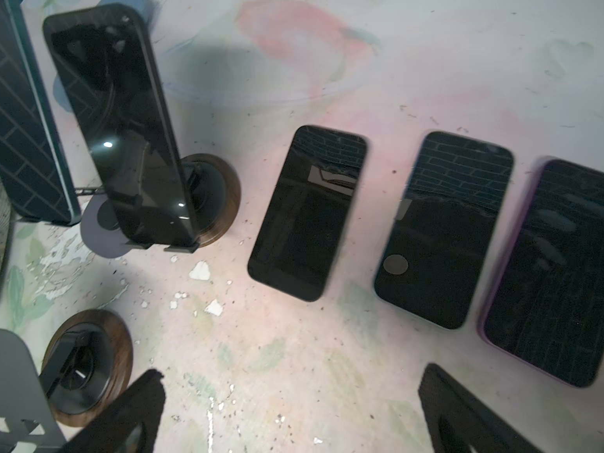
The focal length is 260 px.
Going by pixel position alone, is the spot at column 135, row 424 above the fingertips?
no
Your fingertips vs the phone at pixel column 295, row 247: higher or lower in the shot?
lower
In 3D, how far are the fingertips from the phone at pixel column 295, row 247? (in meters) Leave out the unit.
0.146
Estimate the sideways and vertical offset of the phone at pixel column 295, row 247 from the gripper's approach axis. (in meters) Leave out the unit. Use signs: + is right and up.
[0.010, -0.032]
